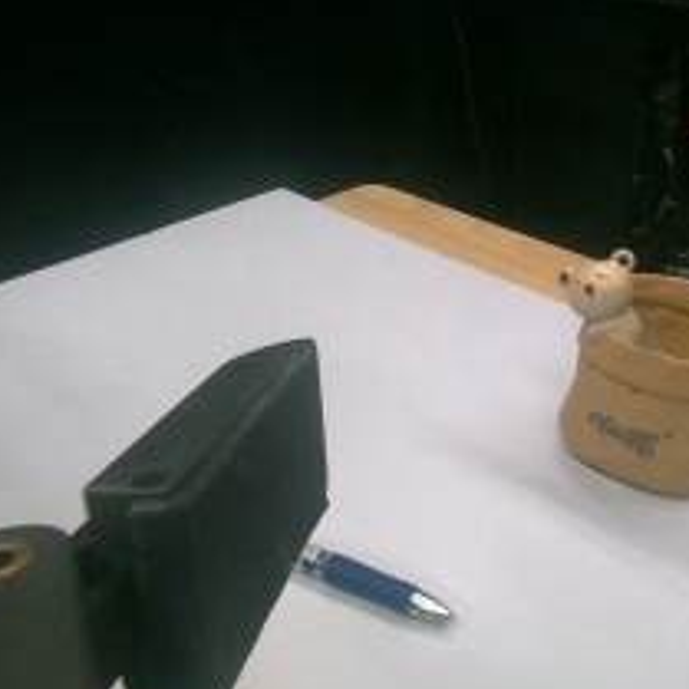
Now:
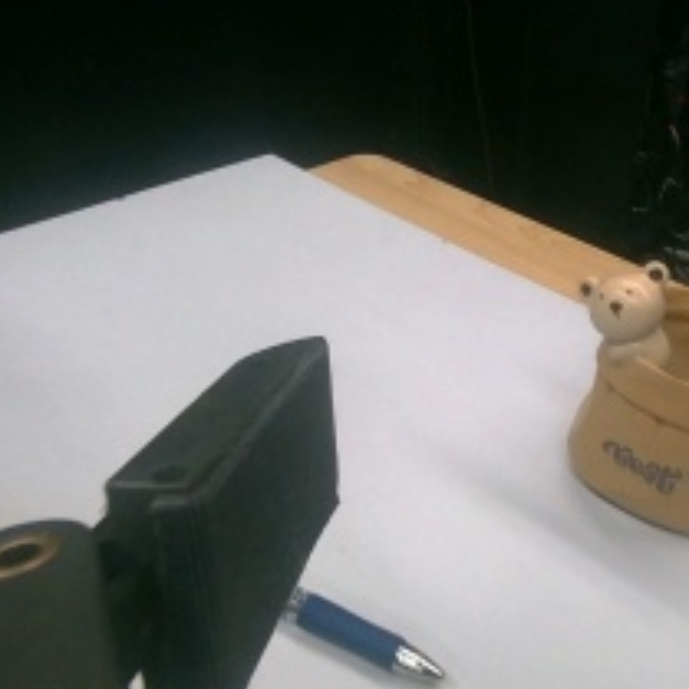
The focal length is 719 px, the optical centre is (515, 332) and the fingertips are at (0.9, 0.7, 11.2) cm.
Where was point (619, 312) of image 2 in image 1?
[592, 294]
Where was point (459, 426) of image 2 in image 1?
[461, 414]
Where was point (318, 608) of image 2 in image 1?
[339, 565]
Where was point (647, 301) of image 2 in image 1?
[616, 283]
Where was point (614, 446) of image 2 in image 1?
[598, 417]
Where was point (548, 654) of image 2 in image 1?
[545, 596]
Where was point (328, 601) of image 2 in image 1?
[348, 559]
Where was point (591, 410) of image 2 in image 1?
[576, 387]
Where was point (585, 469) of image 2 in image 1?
[574, 442]
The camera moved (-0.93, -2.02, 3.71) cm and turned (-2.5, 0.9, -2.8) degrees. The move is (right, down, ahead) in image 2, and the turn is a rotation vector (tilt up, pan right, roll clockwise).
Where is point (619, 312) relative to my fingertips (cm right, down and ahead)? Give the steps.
In image 1: (592, 294)
Lens distortion: small
Without the rotation = (592, 294) rotated by (2.5, -0.9, 2.8) degrees = (583, 266)
Shift in y = 266 - 312 = -46 px
Pixels from centre = 266 - 332 = -66 px
Depth = (focal length * move down - pixels from centre * move ahead) / shift = (719 * (-2.02) - (-66) * 3.71) / (-46) = (-1452.38 - (-244.86)) / (-46) = -1207.52 / (-46) = 26.3 cm
Right of the camera = (x - centre x) * depth / focal length = (619 - 515) * 26.3 / 719 = 3.8 cm
Down from the camera = (y - centre y) * depth / focal length = (312 - 332) * 26.3 / 719 = -0.7 cm
From the fingertips = (right, down, depth) - fingertips = (3.8, -0.7, 26.3) - (0.9, 0.7, 11.2) = (2.9, -1.4, 15.1) cm
Between the fingers? no
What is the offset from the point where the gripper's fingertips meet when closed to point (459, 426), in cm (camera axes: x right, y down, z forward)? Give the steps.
In image 1: (461, 414)
Lens distortion: small
Without the rotation = (461, 414) rotated by (2.5, -0.9, 2.8) degrees = (447, 379)
Shift in y = 379 - 426 = -47 px
Pixels from centre = 379 - 332 = 47 px
Depth = (focal length * move down - pixels from centre * move ahead) / shift = (719 * (-2.02) - 47 * 3.71) / (-47) = (-1452.38 - 174.37) / (-47) = -1626.75 / (-47) = 34.6 cm
Right of the camera = (x - centre x) * depth / focal length = (459 - 515) * 34.6 / 719 = -2.7 cm
Down from the camera = (y - centre y) * depth / focal length = (426 - 332) * 34.6 / 719 = 4.5 cm
From the fingertips = (right, down, depth) - fingertips = (-2.7, 4.5, 34.6) - (0.9, 0.7, 11.2) = (-3.6, 3.8, 23.4) cm
Between the fingers? no
